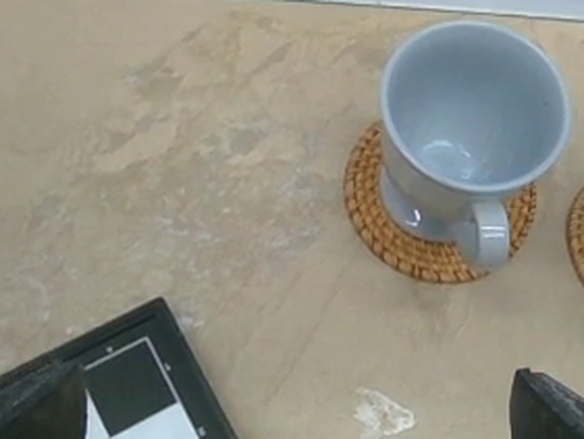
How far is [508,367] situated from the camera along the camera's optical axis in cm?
41.5

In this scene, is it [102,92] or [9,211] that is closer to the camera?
[9,211]

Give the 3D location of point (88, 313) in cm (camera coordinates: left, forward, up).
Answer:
(10.4, 42.0, -4.8)

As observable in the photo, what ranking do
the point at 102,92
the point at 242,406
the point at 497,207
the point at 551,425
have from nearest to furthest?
the point at 551,425 → the point at 497,207 → the point at 242,406 → the point at 102,92

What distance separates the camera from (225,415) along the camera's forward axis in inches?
15.08

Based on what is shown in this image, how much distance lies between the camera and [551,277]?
43.5 centimetres

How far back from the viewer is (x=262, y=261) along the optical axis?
17.09 inches

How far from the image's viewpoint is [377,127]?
1.512 ft

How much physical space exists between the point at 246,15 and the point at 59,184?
150 mm

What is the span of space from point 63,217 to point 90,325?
0.204 feet

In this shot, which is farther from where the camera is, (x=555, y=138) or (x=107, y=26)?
(x=107, y=26)

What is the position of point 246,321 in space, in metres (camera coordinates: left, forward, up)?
(0.023, 0.421, -0.053)

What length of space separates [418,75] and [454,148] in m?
0.06

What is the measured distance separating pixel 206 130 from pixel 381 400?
178 mm

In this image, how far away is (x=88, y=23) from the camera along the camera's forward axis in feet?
1.60

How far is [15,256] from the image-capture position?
16.95 inches

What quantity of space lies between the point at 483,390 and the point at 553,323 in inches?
2.16

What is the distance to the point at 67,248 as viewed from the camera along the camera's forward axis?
0.43m

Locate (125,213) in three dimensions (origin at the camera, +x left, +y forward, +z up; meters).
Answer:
(0.089, 0.442, 0.003)

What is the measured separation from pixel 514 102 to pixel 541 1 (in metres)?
0.17

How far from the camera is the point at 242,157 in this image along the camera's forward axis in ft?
1.50

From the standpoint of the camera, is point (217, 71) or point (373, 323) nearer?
point (373, 323)

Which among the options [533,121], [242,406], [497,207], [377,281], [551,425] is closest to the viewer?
[551,425]
